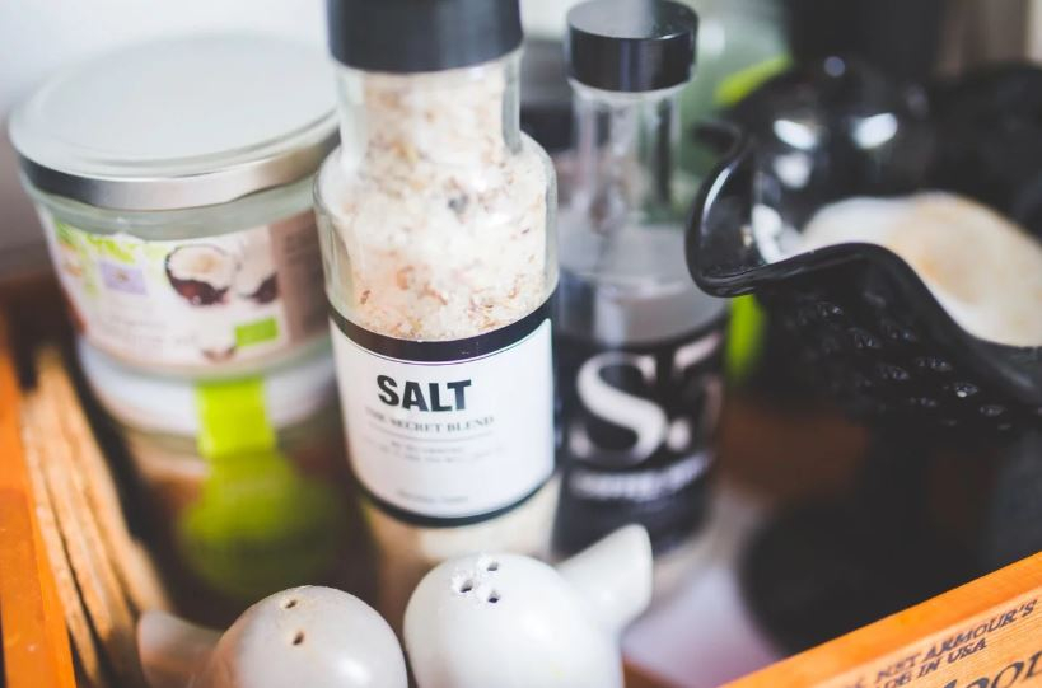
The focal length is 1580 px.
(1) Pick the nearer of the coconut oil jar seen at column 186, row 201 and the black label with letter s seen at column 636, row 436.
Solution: It's the coconut oil jar.
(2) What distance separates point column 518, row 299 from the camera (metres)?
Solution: The camera is 0.400 metres from point column 518, row 299.
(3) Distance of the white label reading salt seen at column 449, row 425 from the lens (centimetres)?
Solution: Approximately 40.8 centimetres.
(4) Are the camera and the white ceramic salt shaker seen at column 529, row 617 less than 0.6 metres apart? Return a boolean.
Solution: True
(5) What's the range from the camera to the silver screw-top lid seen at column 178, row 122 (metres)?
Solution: Its depth is about 0.439 metres.
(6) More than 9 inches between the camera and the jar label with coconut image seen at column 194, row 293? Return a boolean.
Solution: True
